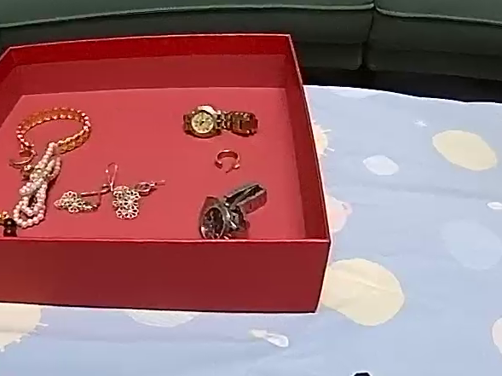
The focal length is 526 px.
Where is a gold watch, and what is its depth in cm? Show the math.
Position in the image: (217, 121)
Edges: (182, 118), (257, 129)
Size in the image = √((257 − 182)² + (129 − 118)²) = 76 px
Physical size ≈ 5.4 cm
Distance = focal length × physical size / size in the image = 526 × 5.4 / 76 = 37.4 cm
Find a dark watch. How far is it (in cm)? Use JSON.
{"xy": [228, 212], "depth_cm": 28.2}
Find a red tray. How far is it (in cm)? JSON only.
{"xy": [97, 272], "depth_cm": 24.4}
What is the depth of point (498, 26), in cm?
76.1
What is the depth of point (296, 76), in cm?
34.8
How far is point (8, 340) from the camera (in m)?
0.25
